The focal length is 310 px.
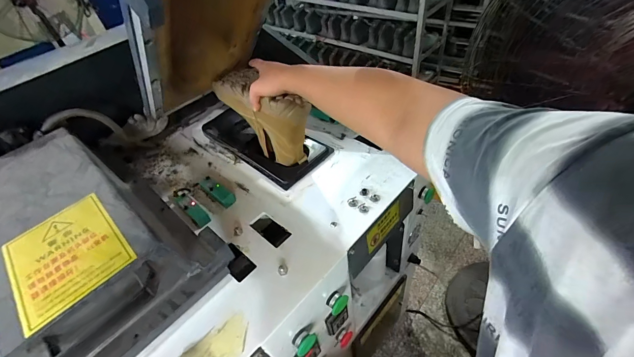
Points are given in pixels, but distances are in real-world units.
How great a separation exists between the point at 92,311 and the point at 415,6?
1750mm

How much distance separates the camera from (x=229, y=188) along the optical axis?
2.106 feet

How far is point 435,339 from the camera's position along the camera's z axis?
4.003 feet

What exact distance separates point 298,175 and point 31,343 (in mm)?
451

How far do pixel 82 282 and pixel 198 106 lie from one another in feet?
2.199

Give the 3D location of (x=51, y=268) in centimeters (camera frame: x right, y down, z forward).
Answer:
(-33.7, 11.4, 38.9)

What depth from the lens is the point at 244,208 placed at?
1.955 feet

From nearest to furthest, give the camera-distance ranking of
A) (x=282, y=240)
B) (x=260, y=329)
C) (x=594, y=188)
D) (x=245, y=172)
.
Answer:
(x=594, y=188) → (x=260, y=329) → (x=282, y=240) → (x=245, y=172)

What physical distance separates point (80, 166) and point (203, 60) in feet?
1.242

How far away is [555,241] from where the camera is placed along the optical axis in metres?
0.207

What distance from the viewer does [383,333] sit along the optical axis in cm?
125.3

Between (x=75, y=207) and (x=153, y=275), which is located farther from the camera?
(x=75, y=207)

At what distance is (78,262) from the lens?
1.282 feet

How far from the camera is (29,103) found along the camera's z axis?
28.03 inches

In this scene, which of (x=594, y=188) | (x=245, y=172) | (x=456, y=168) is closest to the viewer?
(x=594, y=188)

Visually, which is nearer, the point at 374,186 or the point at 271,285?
the point at 271,285

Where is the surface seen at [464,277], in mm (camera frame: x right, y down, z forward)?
(662, 444, 1375)

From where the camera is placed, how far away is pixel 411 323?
1266mm

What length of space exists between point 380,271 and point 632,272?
2.488ft

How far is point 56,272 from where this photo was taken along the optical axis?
38.3 cm

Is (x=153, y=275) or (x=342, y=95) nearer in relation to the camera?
(x=153, y=275)

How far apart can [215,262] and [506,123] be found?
42.0cm

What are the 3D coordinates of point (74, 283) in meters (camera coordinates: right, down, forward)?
(-0.292, 0.127, 0.370)
